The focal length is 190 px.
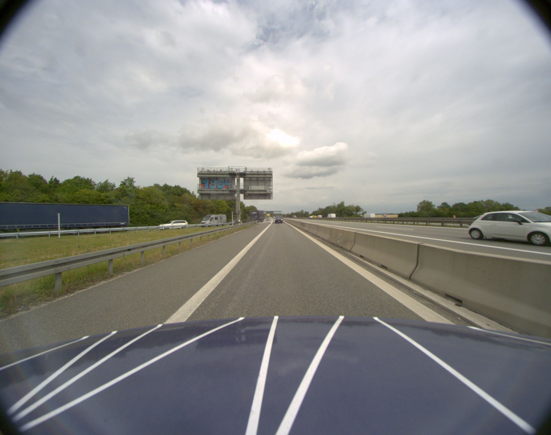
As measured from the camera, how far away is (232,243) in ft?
41.8

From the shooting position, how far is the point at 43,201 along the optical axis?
29110 millimetres

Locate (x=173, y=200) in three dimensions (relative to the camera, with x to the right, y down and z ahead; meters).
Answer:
(-24.07, -4.42, 45.21)

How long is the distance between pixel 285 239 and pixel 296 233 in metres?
5.29

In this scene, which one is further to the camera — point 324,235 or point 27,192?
point 27,192

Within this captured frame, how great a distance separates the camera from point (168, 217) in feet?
131

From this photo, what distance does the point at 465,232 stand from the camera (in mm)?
10684

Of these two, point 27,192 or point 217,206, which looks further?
point 217,206

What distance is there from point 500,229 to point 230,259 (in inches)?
506

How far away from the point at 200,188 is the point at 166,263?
32856mm

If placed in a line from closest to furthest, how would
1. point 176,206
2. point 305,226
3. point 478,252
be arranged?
point 478,252 → point 305,226 → point 176,206

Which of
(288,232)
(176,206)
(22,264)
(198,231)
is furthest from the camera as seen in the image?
(176,206)

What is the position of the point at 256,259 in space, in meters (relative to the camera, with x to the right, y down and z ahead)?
(-0.78, 1.57, 7.63)

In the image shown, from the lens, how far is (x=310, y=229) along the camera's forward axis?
17.7 meters

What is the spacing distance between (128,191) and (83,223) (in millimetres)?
13416

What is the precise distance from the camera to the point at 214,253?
938 cm

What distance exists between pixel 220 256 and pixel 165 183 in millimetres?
64935

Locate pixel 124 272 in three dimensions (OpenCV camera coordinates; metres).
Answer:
(-5.12, 1.76, 6.49)

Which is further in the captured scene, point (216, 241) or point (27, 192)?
point (27, 192)

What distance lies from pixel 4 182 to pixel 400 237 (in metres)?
50.7

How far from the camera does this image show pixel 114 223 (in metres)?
27.3

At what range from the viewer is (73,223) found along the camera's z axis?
2447 cm

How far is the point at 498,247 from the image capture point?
874 cm
